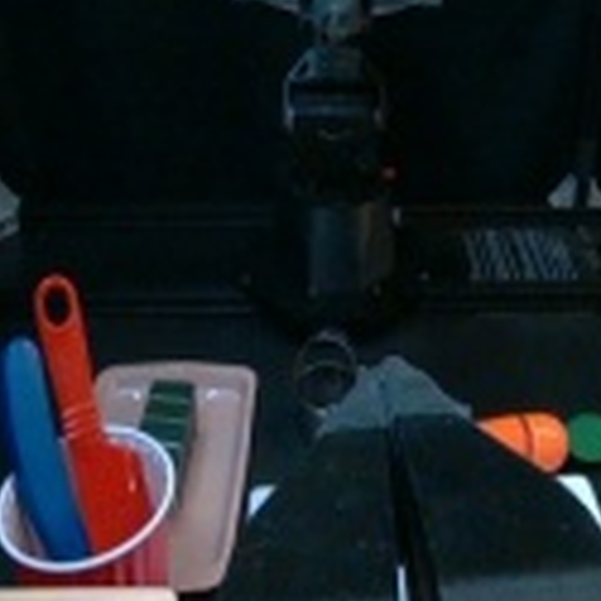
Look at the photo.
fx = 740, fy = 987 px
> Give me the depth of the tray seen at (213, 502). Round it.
58cm
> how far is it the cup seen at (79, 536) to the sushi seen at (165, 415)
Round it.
17cm
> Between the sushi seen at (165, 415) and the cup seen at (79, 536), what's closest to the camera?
The cup
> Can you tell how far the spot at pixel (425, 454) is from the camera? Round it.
11cm
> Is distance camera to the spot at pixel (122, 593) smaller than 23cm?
Nope
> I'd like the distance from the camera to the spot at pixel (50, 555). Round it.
44cm
